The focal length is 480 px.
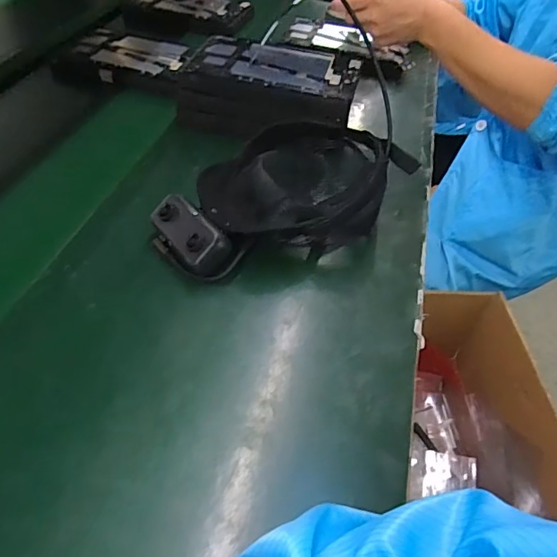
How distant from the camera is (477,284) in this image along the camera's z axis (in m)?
0.860

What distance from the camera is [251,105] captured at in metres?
0.672

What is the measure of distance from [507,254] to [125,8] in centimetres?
91.7

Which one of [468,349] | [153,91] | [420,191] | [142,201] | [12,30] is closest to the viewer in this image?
[142,201]

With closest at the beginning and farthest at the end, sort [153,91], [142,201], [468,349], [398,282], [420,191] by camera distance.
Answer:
[398,282] → [142,201] → [420,191] → [153,91] → [468,349]

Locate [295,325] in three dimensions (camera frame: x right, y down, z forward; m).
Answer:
(0.017, 0.047, 0.488)

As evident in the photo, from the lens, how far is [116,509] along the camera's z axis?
35.5 centimetres

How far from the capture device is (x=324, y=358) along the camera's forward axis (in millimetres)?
463

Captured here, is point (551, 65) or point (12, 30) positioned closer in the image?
point (551, 65)

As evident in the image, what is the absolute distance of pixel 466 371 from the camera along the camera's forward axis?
2.928ft

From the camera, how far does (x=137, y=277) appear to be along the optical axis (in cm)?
50.5

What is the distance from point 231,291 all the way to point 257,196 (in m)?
0.128

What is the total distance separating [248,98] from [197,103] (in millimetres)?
76

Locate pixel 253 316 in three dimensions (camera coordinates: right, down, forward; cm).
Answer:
(-2.6, 3.9, 49.3)

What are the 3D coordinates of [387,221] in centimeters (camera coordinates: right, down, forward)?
(13.8, -7.2, 61.0)

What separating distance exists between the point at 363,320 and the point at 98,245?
0.298 m

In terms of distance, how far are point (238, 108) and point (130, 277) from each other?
12.21 inches

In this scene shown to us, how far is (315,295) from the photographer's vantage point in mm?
517

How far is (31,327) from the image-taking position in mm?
457

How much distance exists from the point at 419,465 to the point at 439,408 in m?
0.125

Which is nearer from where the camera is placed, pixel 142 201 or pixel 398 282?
pixel 398 282

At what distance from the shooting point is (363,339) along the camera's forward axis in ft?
1.561

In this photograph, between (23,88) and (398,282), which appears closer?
(398,282)
